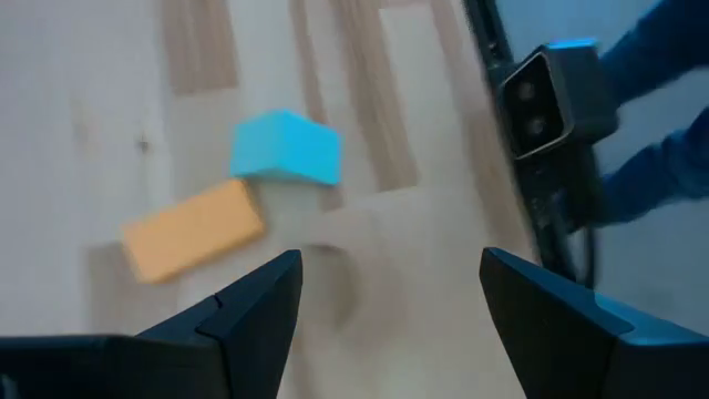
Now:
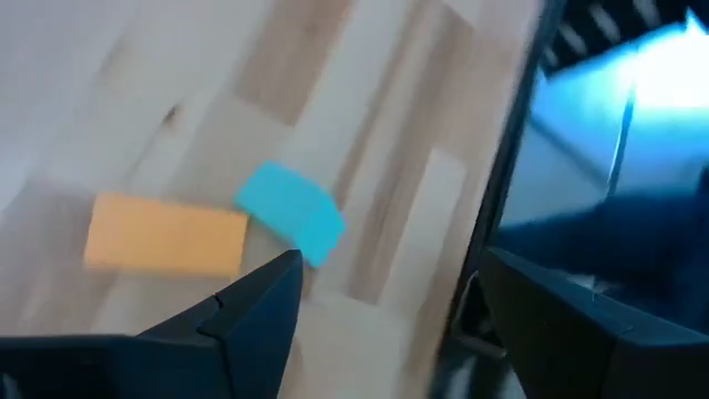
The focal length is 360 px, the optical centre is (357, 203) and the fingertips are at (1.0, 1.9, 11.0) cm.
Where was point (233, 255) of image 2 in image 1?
[248, 216]
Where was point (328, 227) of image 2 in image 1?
[324, 144]
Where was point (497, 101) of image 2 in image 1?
out of view
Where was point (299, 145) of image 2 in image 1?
[256, 96]
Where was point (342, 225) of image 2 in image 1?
[336, 134]
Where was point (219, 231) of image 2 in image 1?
[224, 203]
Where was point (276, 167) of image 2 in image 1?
[248, 125]
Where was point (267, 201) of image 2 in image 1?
[258, 155]
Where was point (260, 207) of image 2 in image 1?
[255, 164]
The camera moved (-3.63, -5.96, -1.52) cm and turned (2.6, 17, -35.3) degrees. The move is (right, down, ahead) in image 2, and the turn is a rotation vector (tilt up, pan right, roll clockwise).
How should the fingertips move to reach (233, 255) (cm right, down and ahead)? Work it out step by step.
Match in image 1: (248, 216)
Lens distortion: small
Corrected for the turn = (248, 216) rotated by (-2.6, -17, 35.3) degrees = (133, 124)
Shift in y = 124 − 255 = -131 px
Pixels from centre = 124 − 203 = -79 px
Depth = (focal length × move down − pixels from centre × move ahead) / shift = (360 × (-5.96) − (-79) × (-1.52)) / (-131) = (-2145.6 − 120.08) / (-131) = -2265.68 / (-131) = 17.3 cm
Right of the camera = (x − centre x) × depth / focal length = (233 − 357) × 17.3 / 360 = -6.0 cm
Down from the camera = (y − centre y) × depth / focal length = (255 − 203) × 17.3 / 360 = 2.5 cm
From the fingertips = (right, down, depth) − fingertips = (-6.0, 2.5, 17.3) − (1.0, 1.9, 11.0) = (-7.0, 0.6, 6.3) cm
Would closing now pinch that exact spot? no
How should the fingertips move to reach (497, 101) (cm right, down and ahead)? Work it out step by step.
Match in image 1: out of view, so can't triangulate
Depth by eye ≈ 27.1 cm
Right of the camera = (x − centre x) × depth / focal length = (497 − 357) × 27.1 / 360 = 10.5 cm
Down from the camera = (y − centre y) × depth / focal length = (101 − 203) × 27.1 / 360 = -7.7 cm
From the fingertips = (right, down, depth) − fingertips = (10.5, -7.7, 27.1) − (1.0, 1.9, 11.0) = (9.5, -9.6, 16.1) cm
Would closing now pinch that exact spot? no
